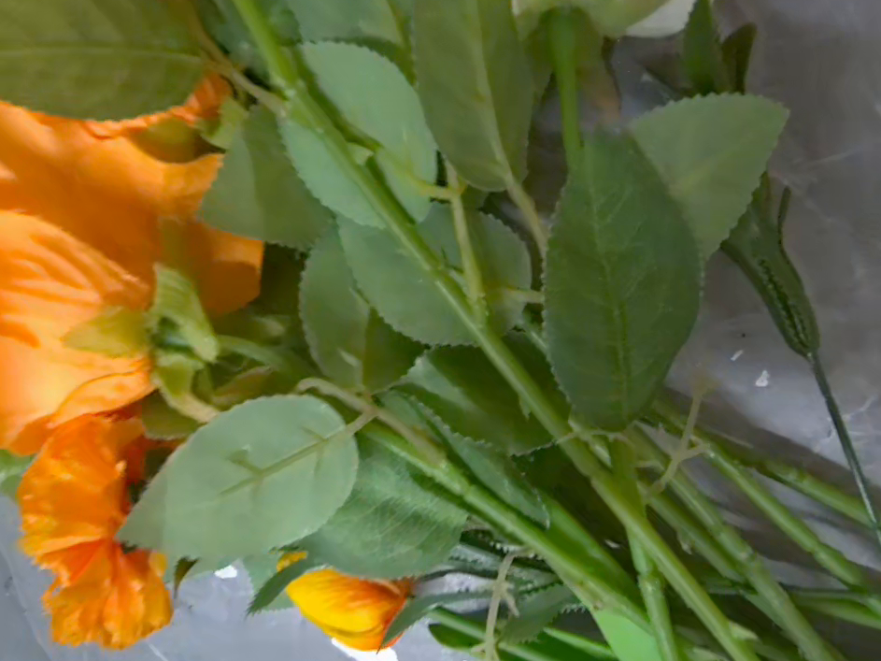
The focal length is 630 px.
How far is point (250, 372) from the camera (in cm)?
15.3
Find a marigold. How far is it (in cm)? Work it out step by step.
Pixel: (107, 602)
Opposite edges: (76, 418), (106, 647)
Size in the image = sqrt((106 - 76)**2 + (647 - 418)**2) = 231 px
Real size ~ 5.6 cm
Distance = focal length * real size / size in the image = 630 * 5.6 / 231 = 15.3 cm
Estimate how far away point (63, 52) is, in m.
0.132
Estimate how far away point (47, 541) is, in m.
0.154
